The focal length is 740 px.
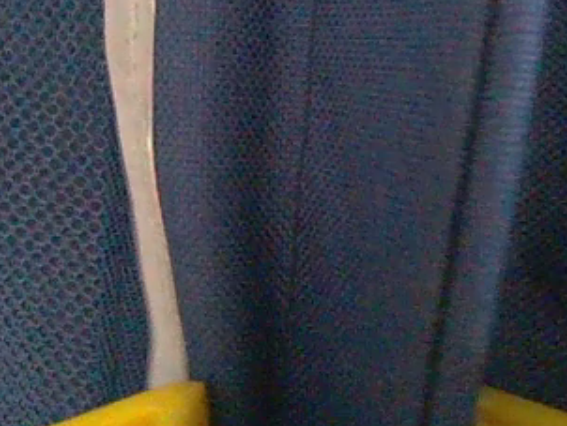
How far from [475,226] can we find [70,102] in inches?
2.52

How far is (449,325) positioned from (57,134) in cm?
6.4

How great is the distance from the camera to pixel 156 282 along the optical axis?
9.7cm

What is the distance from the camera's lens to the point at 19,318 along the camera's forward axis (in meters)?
0.11

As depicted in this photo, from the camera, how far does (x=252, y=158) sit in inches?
3.63

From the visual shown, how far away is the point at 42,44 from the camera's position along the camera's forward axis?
4.26 inches

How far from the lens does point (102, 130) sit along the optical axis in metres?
0.11

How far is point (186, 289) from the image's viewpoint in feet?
0.31

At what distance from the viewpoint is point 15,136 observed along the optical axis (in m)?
0.11

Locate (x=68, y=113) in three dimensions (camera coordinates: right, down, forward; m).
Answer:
(-0.031, -0.015, 0.108)

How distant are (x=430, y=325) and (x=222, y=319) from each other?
0.03m

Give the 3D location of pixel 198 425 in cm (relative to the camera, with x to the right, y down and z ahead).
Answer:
(-0.9, 2.3, 8.3)

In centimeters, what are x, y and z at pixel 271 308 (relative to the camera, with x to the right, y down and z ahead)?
(-0.1, 1.2, 9.3)

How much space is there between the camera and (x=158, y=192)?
3.71 inches

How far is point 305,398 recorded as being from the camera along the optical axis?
9.0cm
